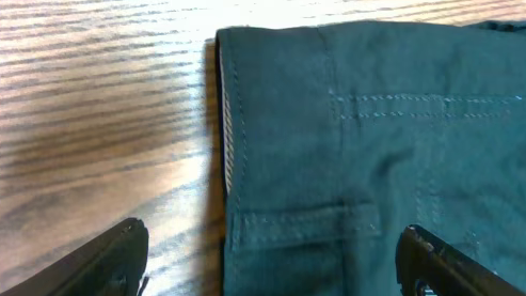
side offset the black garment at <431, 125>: right 6.5cm
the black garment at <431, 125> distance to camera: 14.3cm
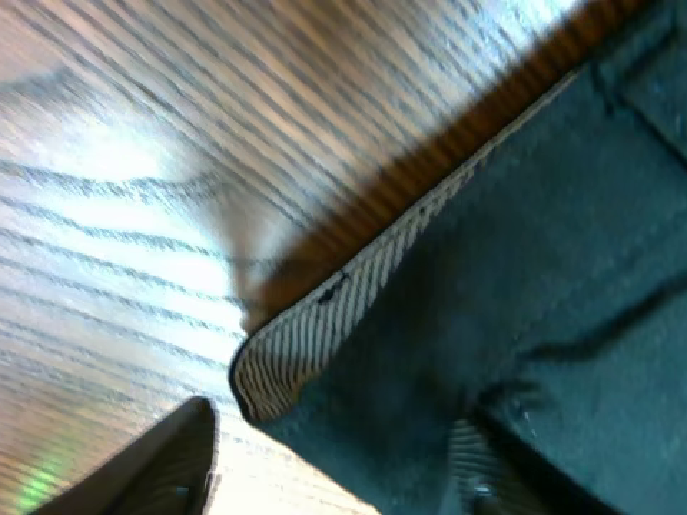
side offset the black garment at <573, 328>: right 4.8cm
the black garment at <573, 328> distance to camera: 9.4cm
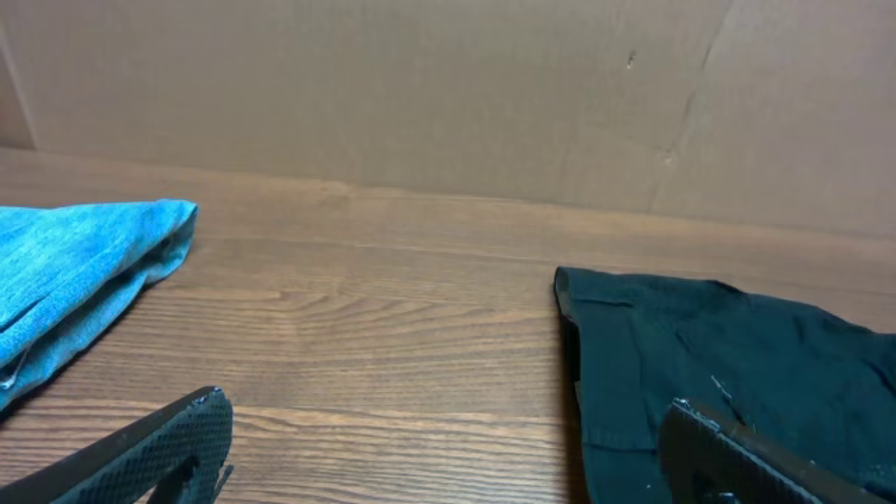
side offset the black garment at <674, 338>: right 17.8cm
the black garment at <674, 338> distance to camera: 36.0cm
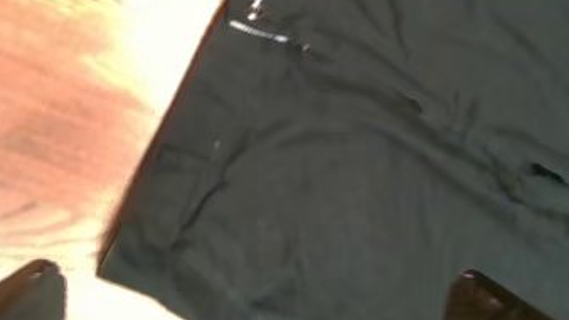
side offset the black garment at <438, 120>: right 14.6cm
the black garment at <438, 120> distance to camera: 44.8cm
